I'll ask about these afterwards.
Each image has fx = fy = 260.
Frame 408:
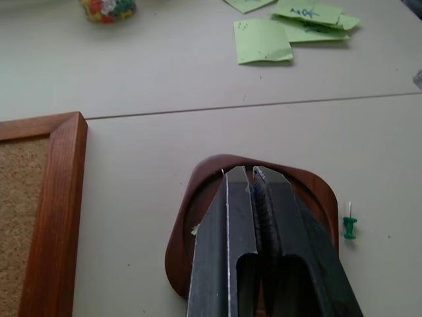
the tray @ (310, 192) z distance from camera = 16.0 centimeters
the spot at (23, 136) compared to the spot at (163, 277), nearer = The spot at (163, 277)
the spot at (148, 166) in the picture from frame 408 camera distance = 18.2 centimeters
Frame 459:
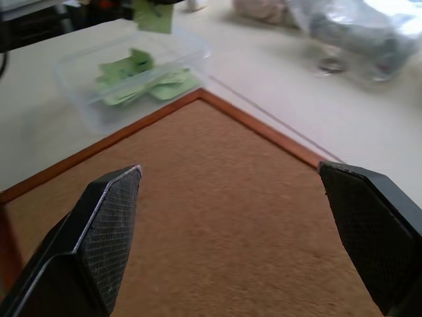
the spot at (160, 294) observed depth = 19.1 centimeters
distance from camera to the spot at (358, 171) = 7.7 centimeters
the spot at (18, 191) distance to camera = 26.9 centimeters
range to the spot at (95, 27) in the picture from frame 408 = 27.7 centimeters
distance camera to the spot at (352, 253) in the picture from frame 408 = 15.0 centimeters
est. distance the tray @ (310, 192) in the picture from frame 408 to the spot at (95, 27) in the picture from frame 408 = 27.2 centimeters
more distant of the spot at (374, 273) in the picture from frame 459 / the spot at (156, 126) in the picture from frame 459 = The spot at (156, 126) in the picture from frame 459
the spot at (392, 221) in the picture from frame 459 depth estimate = 6.2 centimeters
